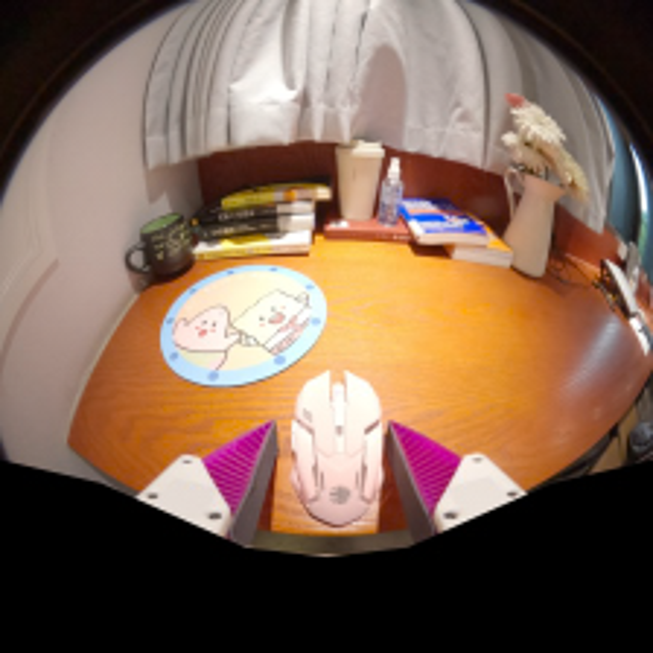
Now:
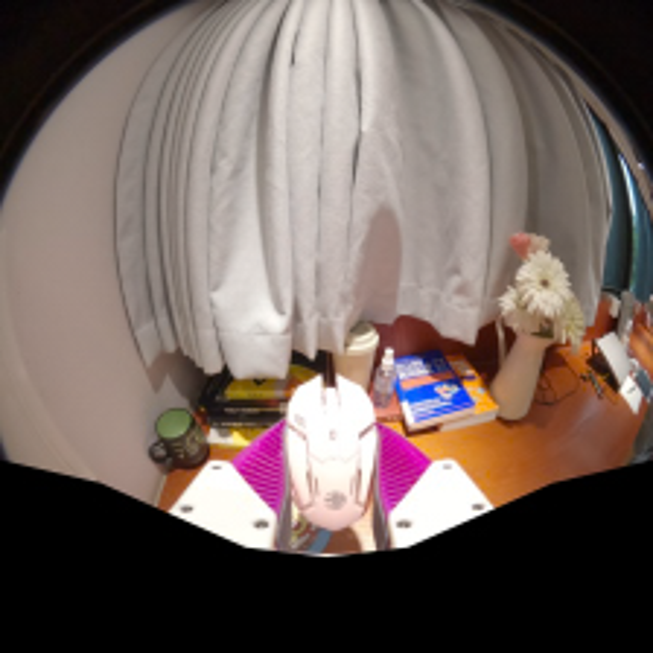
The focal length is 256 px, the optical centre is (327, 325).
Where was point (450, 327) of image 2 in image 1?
[456, 150]
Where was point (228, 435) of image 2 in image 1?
[218, 244]
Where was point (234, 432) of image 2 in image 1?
[225, 241]
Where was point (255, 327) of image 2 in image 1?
[265, 99]
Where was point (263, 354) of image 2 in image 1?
[270, 119]
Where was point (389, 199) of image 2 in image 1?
[392, 44]
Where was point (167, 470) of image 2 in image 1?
[141, 288]
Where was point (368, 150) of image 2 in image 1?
[374, 16]
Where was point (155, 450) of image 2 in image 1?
[134, 255]
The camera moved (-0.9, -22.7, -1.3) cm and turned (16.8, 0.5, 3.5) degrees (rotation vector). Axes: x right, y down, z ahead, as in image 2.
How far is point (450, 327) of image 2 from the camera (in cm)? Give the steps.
Match in image 1: (456, 150)
Lens distortion: too large to triangulate
Estimated depth ≈ 43.2 cm
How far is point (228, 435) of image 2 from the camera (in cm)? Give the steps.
Match in image 1: (218, 244)
Lens distortion: too large to triangulate
Estimated depth ≈ 44.6 cm
